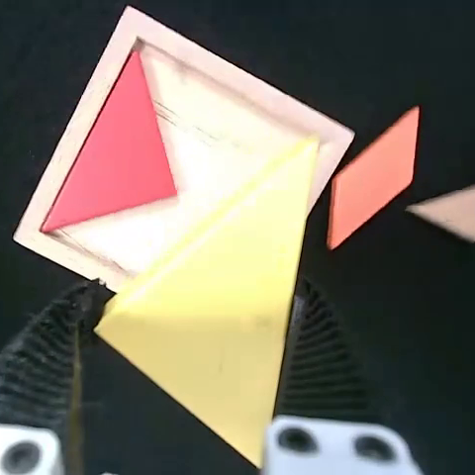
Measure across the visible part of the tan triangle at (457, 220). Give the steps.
Real size ≈ 2.3 cm
Edge pixels: (449, 193), (463, 239)
Size in pixels = √((463 - 449)² + (239 - 193)²) = 48 px
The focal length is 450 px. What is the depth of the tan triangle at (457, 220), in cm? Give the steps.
Distance = focal length × real size / size in pixels = 450 × 2.3 / 48 = 21.6 cm
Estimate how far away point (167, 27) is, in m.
0.210
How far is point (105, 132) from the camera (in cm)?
21.5
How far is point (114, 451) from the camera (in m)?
0.245
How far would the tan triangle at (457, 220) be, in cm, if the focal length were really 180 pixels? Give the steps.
Distance = focal length × real size / size in pixels = 180 × 2.3 / 48 = 8.6 cm
